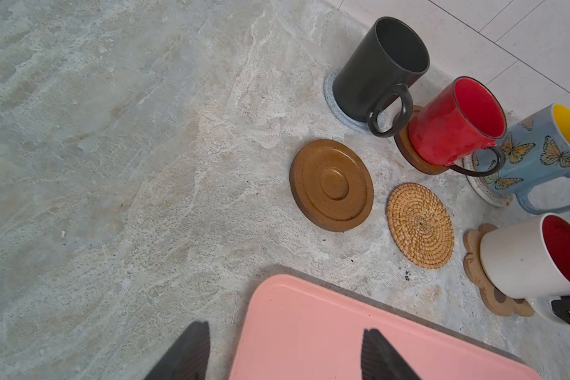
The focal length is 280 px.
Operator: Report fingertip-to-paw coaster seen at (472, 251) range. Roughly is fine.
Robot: 396 mm from the fingertips.
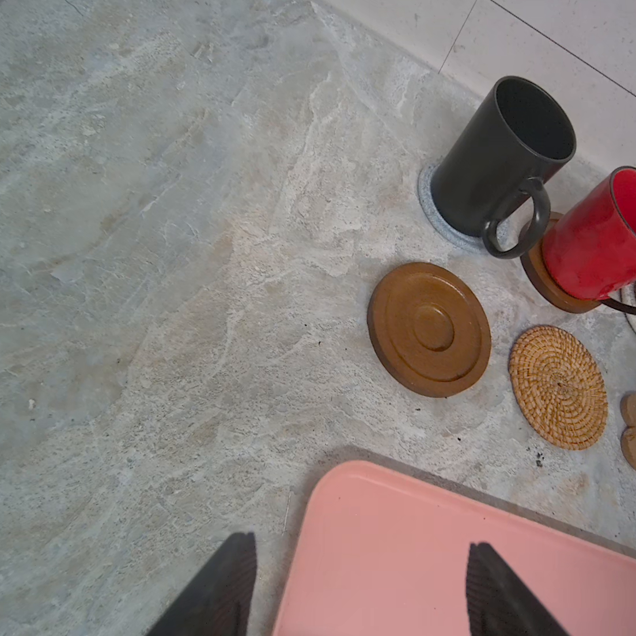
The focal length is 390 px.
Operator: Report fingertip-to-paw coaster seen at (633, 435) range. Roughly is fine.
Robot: 373 mm from the fingertips.
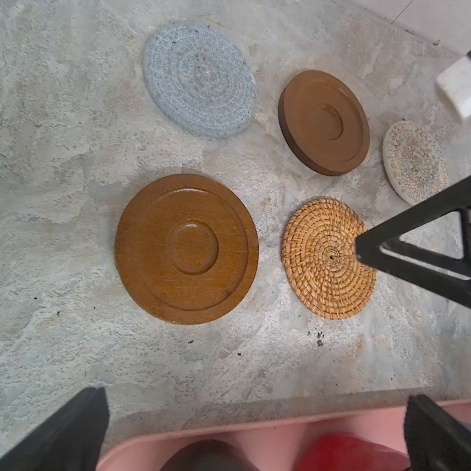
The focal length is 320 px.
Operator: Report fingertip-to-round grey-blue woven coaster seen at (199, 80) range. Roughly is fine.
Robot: 264 mm from the fingertips.
